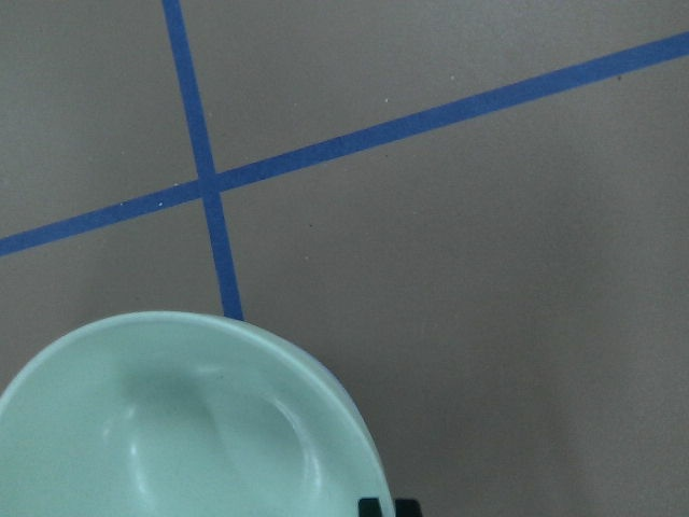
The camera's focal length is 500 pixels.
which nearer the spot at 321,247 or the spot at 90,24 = spot at 321,247
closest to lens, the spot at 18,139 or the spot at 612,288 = spot at 612,288
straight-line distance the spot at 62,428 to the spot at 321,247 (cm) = 13.0
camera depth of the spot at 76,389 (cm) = 18.7
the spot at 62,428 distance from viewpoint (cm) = 18.7
